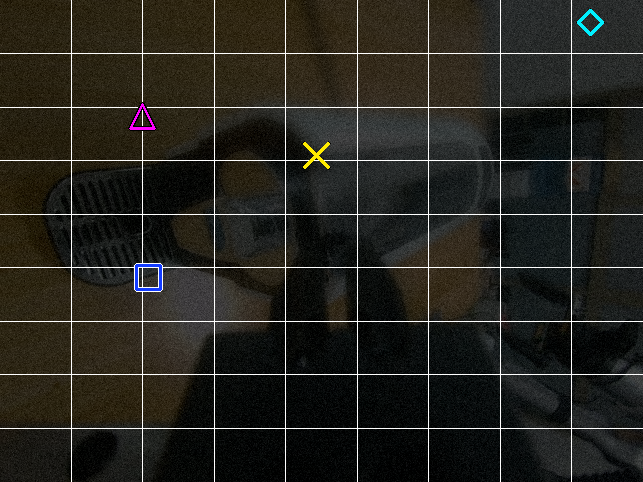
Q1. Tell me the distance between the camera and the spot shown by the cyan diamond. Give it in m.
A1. 1.251 m

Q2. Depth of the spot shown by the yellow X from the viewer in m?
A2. 0.127 m

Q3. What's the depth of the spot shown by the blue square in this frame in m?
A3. 0.266 m

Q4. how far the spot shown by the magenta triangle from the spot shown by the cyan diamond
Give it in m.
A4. 1.902 m

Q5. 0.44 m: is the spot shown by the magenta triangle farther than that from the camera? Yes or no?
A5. no

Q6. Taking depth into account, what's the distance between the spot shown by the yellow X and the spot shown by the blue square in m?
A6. 0.217 m

